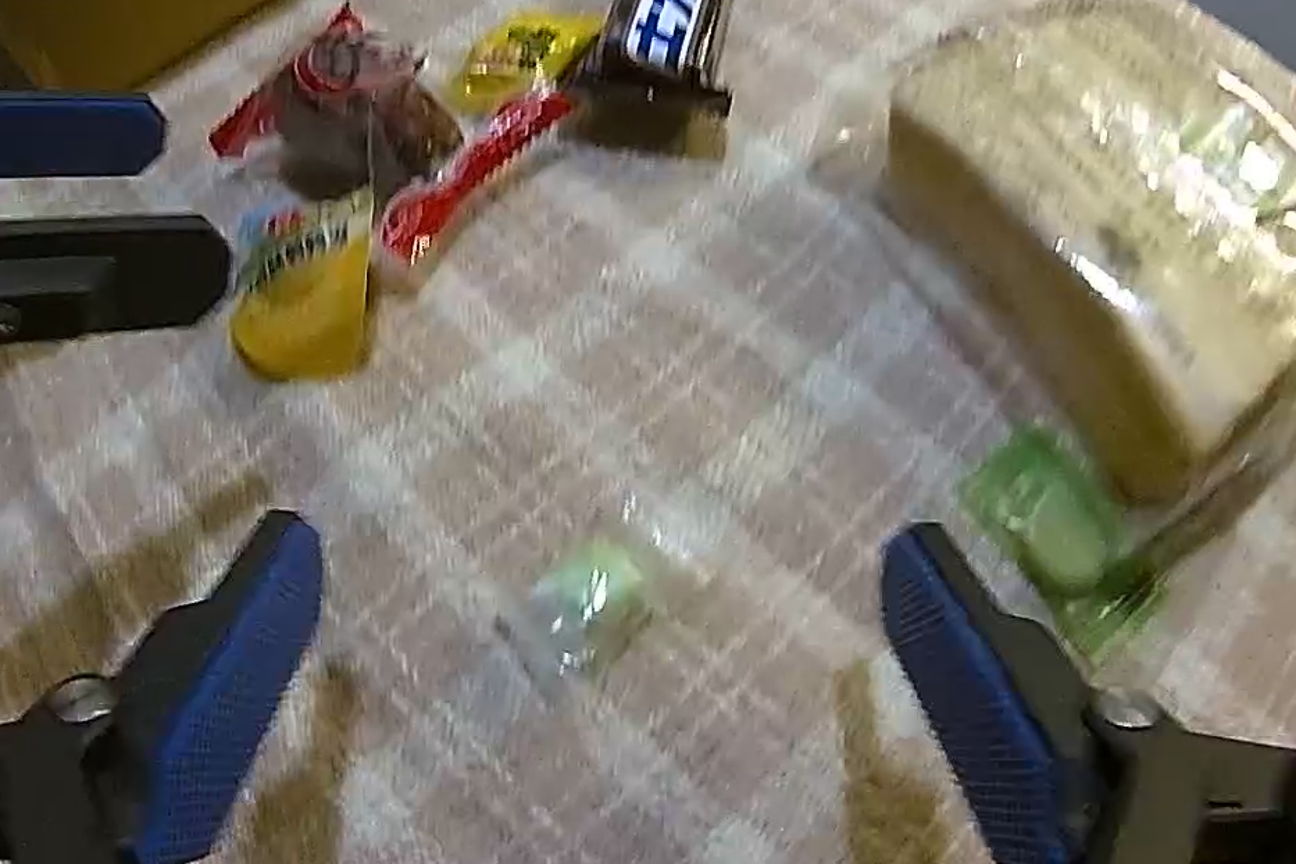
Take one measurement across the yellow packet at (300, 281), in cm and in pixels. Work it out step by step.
True size ≈ 3.7 cm
Opposite edges: (298, 379), (303, 206)
Size in pixels = √((303 - 298)² + (379 - 206)²) = 173 px
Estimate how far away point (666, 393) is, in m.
0.169
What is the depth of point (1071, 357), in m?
0.149
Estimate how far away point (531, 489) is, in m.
0.158
